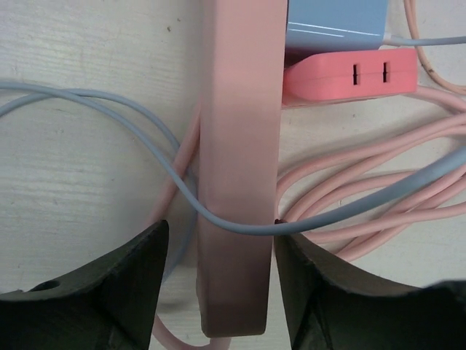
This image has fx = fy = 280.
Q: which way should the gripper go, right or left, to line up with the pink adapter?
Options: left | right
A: right
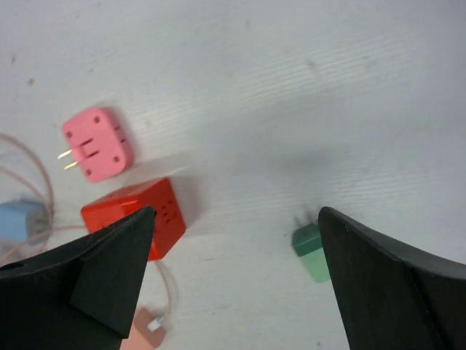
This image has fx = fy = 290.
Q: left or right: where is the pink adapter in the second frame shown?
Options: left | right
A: left
